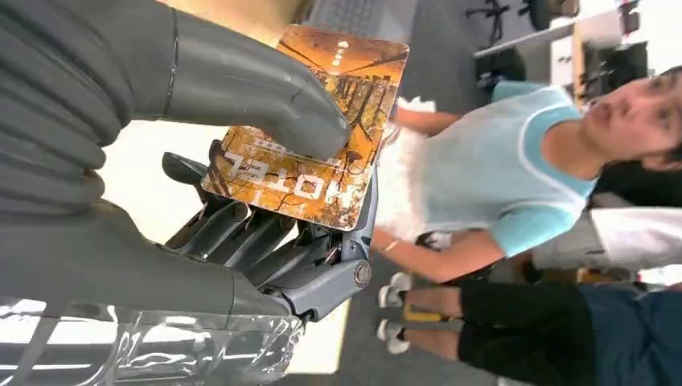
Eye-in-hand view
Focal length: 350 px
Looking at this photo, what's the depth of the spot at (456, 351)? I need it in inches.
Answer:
52.6
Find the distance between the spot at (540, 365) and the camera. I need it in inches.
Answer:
42.5
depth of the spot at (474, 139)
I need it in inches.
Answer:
34.7
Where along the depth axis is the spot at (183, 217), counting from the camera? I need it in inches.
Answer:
14.3
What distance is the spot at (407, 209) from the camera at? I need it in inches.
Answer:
39.4
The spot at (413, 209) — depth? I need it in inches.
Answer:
39.8
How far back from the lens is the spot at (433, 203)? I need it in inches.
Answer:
38.3
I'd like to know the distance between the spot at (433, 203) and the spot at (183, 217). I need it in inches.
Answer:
29.3
